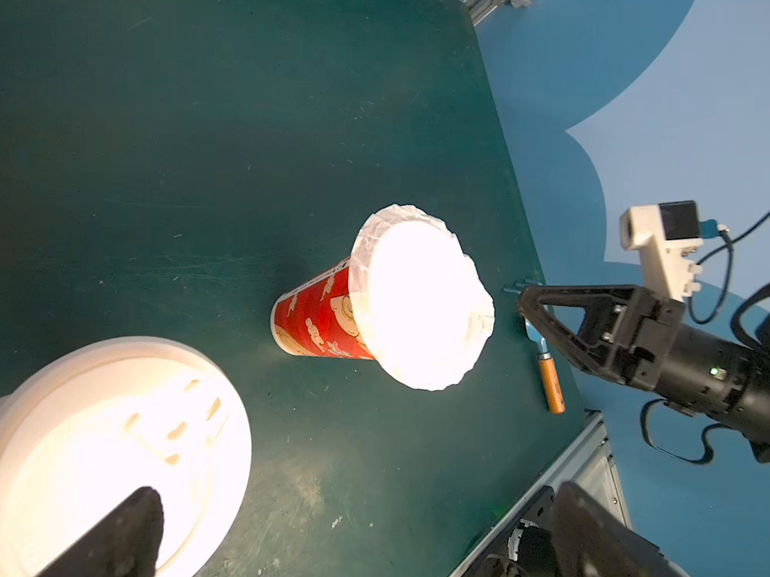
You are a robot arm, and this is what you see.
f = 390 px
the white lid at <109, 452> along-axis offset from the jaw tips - 3.0 cm
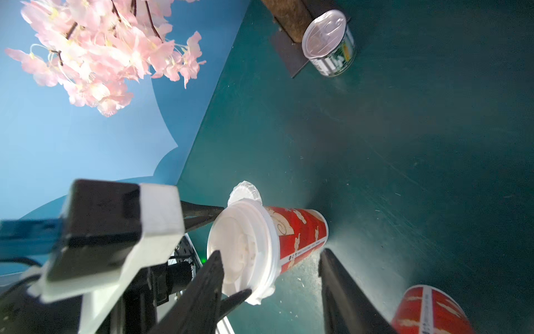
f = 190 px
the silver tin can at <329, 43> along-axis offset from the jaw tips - 27.8 cm
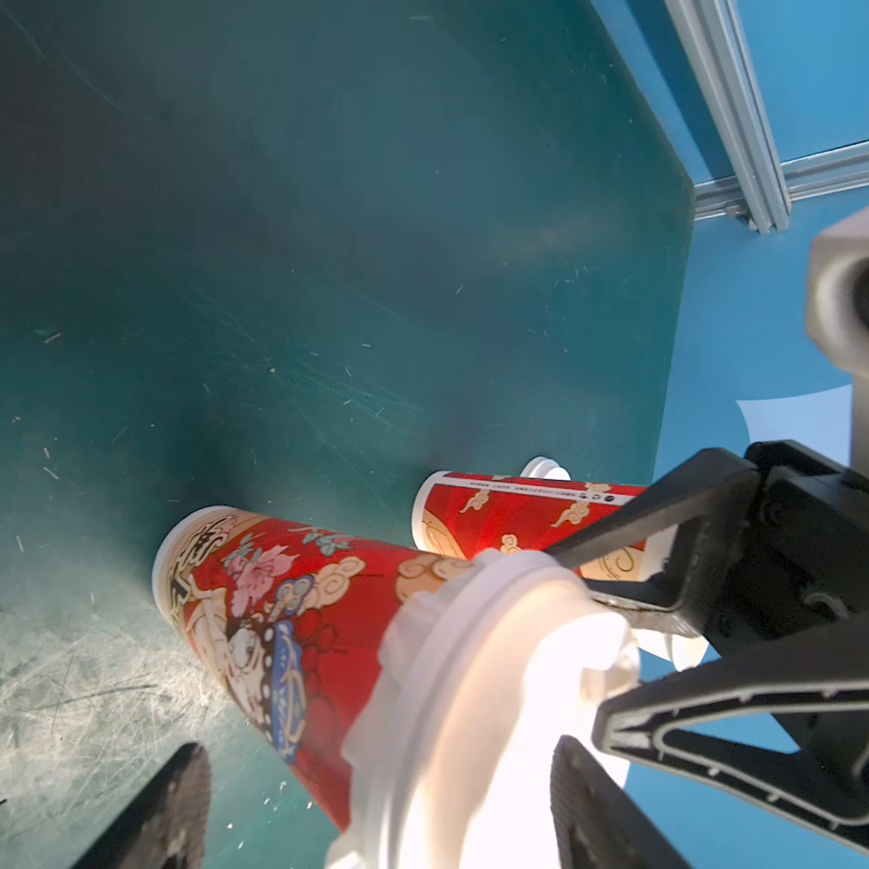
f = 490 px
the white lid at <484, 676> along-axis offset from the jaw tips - 0.8 cm
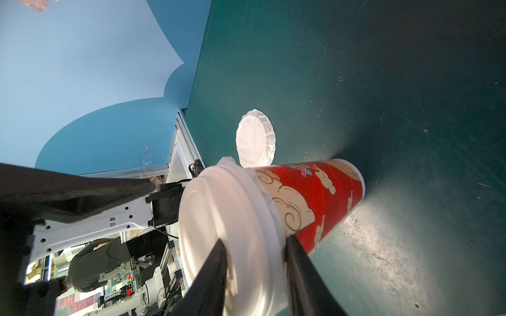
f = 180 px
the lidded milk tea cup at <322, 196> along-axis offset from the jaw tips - 3.6 cm
